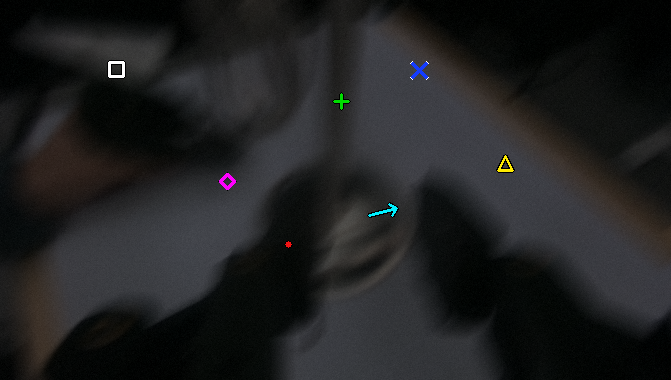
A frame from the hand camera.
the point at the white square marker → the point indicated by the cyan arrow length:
26.2 centimeters.
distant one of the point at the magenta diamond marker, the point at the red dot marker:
The point at the magenta diamond marker.
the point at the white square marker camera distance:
23.8 centimeters.
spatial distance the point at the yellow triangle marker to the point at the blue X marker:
17.7 centimeters.
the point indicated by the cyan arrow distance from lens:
34.8 centimeters.
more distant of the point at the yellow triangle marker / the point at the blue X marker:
The point at the blue X marker.
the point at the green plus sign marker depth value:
20.5 centimeters.
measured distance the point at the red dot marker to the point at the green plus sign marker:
14.7 centimeters.
